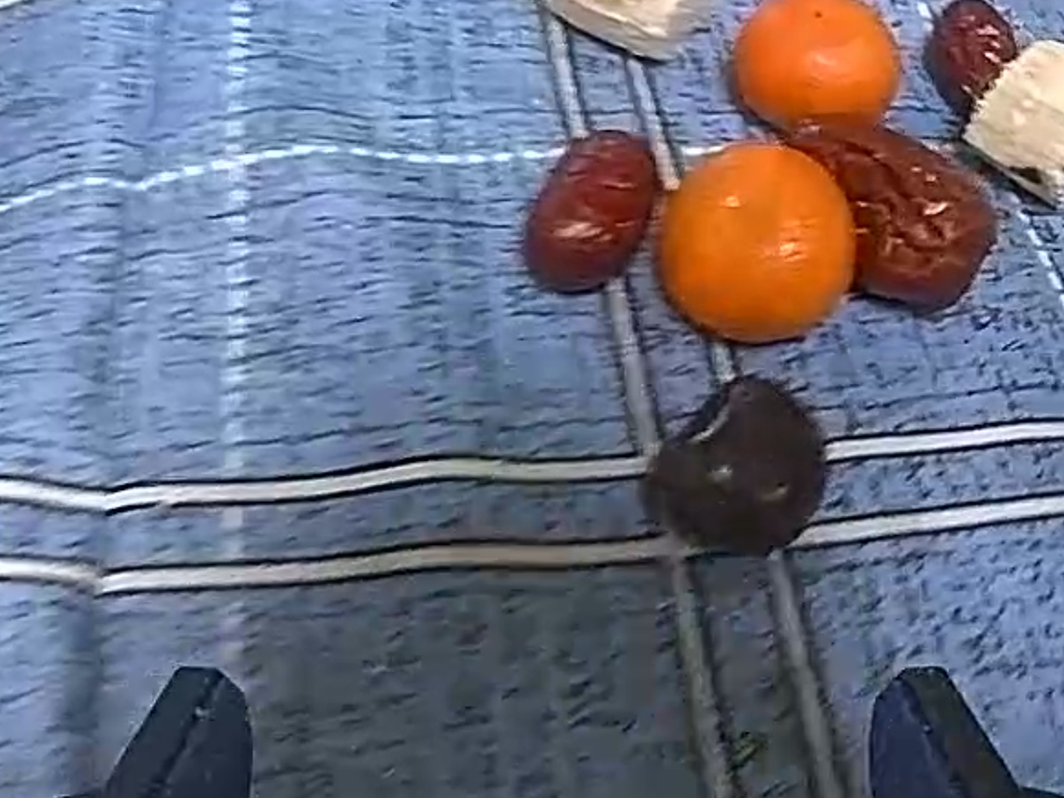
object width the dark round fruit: 1 inch
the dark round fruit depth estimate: 6 inches
